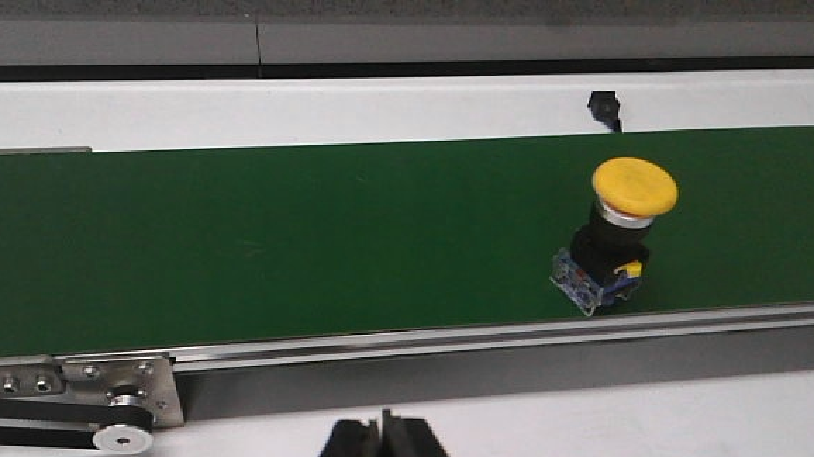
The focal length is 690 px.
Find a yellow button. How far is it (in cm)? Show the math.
Position in the image: (634, 186)
Opposite edges: (593, 176), (676, 197)
Apparent span = sqrt((676 - 593)**2 + (197 - 176)**2) = 86 px
Actual span ~ 3.8 cm
Distance from the camera = focal length * actual span / apparent span = 690 * 3.8 / 86 = 30.5 cm
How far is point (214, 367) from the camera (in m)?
0.348
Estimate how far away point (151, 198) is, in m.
0.397
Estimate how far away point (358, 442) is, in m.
0.110
